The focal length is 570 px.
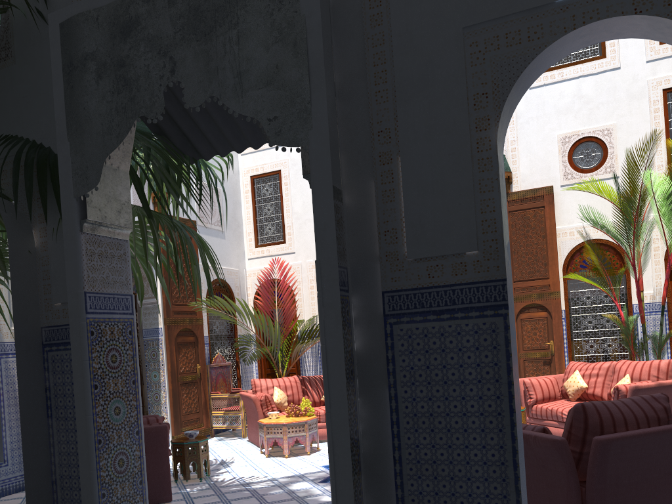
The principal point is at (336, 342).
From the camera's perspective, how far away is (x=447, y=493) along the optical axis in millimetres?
2083

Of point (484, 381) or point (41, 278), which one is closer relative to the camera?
point (484, 381)

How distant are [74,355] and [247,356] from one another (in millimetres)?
5061

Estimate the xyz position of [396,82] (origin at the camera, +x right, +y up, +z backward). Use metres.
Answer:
(0.22, 0.96, -2.11)

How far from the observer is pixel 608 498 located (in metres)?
2.45

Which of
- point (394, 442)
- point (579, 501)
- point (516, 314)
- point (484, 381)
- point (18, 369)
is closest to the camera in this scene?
point (484, 381)

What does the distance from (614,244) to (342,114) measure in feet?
15.6

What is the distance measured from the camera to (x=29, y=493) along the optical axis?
2788 millimetres

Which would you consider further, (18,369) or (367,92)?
(18,369)

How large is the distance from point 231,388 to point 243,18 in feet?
18.0

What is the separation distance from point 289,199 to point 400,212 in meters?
5.62

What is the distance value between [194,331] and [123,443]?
4081 mm

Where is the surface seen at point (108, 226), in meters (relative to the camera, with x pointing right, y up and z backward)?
(-0.99, 0.51, -2.51)

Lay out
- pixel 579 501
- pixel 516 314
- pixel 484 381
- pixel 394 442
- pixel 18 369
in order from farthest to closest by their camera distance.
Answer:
pixel 516 314 → pixel 18 369 → pixel 579 501 → pixel 394 442 → pixel 484 381

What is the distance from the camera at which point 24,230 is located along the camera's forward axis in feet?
9.40

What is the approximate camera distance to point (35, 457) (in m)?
2.82

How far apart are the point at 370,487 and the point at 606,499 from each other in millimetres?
1051

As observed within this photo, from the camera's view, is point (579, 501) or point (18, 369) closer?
point (579, 501)

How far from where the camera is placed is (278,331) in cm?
641

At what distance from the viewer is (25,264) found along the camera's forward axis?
2.84m

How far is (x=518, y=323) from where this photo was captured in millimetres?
6344

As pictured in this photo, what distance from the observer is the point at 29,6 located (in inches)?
108

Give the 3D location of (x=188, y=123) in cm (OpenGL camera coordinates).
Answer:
(-80, 120, -313)
